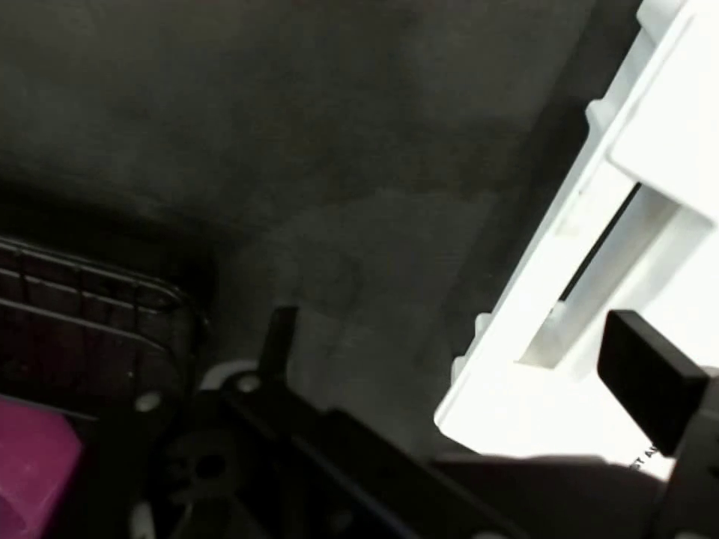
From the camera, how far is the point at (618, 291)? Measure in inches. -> Approx. 9.1 in.
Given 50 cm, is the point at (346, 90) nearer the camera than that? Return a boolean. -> True
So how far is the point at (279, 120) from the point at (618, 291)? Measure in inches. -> Approx. 6.5 in.
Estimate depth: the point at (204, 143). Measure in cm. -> Approx. 25.9 cm.
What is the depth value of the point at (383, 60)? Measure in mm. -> Approx. 227 mm.
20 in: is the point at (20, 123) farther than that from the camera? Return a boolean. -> False
